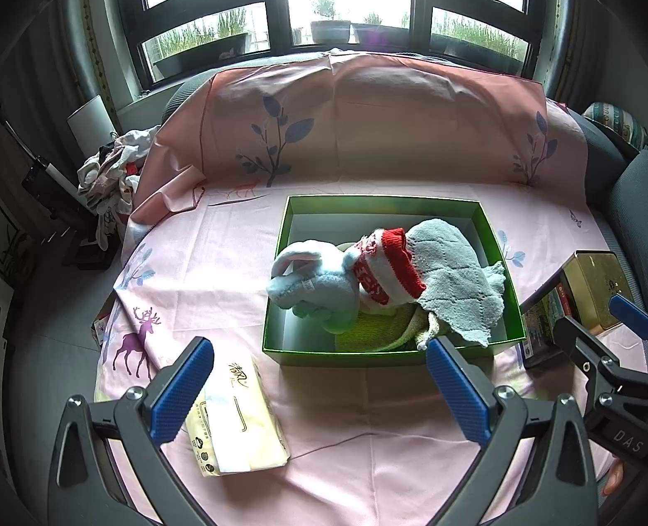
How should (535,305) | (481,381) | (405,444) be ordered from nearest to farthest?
(481,381) < (405,444) < (535,305)

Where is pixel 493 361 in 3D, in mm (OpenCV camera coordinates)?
(215, 124, 251)

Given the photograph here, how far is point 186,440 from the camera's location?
213mm

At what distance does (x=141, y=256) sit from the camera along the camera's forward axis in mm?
366

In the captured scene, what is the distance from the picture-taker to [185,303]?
31.5cm

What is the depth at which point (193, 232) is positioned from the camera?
39.0 centimetres

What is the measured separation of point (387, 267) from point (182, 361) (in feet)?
0.58

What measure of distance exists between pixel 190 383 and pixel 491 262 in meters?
0.34

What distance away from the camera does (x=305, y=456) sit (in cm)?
21.3

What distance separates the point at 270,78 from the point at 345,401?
546 mm

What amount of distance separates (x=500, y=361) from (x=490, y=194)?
0.33 metres

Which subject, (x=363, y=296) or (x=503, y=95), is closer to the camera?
(x=363, y=296)

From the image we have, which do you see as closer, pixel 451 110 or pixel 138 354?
pixel 138 354

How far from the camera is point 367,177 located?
46.0 cm

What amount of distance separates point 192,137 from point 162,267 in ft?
0.89

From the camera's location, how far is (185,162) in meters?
0.43

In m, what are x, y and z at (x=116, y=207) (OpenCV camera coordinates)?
(-0.456, -0.125, 0.412)

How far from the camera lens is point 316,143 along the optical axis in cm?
45.3

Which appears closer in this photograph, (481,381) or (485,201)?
(481,381)

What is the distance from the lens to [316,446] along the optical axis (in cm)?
21.9

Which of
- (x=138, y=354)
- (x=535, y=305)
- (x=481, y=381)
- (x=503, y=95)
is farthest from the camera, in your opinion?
(x=503, y=95)

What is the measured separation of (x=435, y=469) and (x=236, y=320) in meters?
0.30

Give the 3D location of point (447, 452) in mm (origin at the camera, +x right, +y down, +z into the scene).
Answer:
(138, 209, 198)
